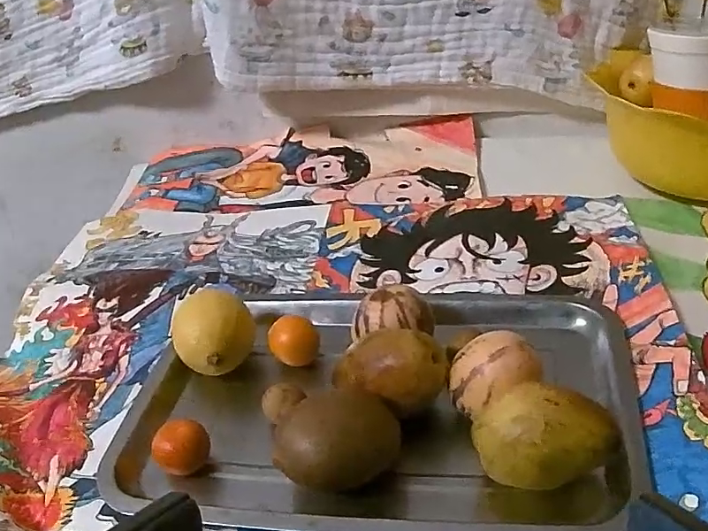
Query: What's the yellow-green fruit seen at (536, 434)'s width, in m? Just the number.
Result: 0.065
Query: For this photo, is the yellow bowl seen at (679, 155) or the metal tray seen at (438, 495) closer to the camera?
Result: metal tray
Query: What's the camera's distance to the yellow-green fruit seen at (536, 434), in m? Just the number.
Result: 0.308
